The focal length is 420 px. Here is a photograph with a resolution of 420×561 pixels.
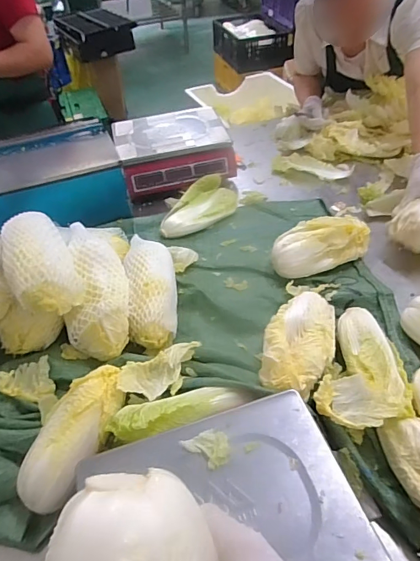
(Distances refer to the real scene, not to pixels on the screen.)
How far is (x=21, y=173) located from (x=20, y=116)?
529mm

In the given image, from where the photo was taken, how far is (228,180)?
1.10 m

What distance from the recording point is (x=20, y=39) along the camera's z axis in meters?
1.21

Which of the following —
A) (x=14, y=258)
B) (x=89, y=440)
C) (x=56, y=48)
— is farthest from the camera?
(x=56, y=48)

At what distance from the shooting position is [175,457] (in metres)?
0.49

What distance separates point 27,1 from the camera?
1.20 m

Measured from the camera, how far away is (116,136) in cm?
111.1

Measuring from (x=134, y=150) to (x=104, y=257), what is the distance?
0.41 m

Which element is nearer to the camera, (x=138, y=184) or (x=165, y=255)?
(x=165, y=255)

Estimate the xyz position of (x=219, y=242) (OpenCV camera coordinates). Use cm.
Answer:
(2.1, -8.5, 93.1)

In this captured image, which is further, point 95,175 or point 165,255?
point 95,175

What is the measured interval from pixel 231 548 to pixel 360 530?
0.23 meters

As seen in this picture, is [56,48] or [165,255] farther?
[56,48]

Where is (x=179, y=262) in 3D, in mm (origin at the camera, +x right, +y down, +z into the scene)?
(-64, -37, 872)

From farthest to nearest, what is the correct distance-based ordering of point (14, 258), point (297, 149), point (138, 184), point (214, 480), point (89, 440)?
point (297, 149) → point (138, 184) → point (14, 258) → point (89, 440) → point (214, 480)

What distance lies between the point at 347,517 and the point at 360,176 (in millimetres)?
937

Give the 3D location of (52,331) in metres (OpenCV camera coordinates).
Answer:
(-0.271, 0.087, 0.721)

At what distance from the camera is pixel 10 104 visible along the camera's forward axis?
1.30 metres

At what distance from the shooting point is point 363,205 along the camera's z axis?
0.99 m

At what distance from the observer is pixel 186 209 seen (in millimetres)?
987

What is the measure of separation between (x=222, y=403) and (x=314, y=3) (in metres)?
1.17

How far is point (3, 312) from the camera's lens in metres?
0.67

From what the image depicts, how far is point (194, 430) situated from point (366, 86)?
1155 mm
